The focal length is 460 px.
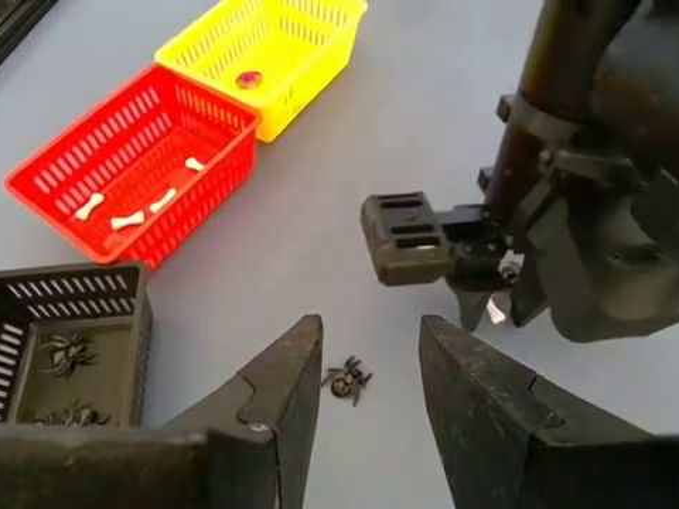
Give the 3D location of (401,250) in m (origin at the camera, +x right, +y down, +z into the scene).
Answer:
(0.029, -0.002, 0.220)

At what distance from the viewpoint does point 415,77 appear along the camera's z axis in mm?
427

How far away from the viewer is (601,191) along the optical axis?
0.197 metres

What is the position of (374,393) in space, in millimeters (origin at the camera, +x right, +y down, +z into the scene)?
(21, 87, 287)

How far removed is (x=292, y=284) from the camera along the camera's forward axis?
324 millimetres

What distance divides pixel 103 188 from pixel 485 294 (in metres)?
0.299

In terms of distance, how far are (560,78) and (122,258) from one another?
0.820 ft

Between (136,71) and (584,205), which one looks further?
(136,71)

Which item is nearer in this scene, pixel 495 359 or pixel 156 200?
pixel 495 359

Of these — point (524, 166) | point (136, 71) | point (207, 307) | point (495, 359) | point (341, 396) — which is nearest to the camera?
point (495, 359)

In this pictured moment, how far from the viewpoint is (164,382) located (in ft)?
0.948

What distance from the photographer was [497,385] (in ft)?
0.231

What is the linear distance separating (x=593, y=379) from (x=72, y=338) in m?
0.340

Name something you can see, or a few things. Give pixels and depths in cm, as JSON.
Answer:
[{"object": "spider", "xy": [350, 381], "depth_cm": 28.9}]

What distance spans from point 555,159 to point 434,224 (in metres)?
0.062

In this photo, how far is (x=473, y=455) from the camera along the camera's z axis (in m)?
0.075

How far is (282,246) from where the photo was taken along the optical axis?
0.339 meters

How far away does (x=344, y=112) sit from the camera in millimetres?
406
